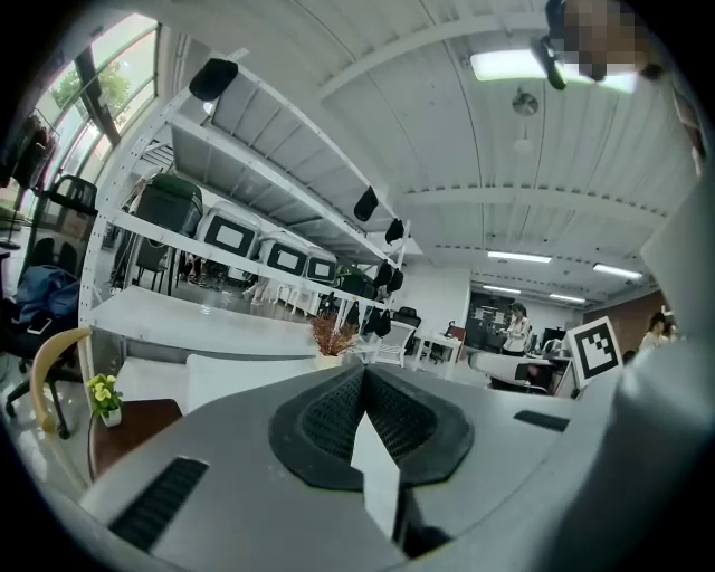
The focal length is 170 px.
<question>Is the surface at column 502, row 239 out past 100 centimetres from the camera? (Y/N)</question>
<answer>Y</answer>
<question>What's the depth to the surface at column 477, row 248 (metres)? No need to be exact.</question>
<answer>3.41</answer>
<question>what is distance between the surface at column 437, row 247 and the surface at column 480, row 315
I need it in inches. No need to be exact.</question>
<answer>110</answer>
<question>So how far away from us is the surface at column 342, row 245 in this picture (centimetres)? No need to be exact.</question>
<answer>147</answer>
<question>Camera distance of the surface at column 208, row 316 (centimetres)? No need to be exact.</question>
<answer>78</answer>
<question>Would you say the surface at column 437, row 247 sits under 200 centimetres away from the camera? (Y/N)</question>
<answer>N</answer>
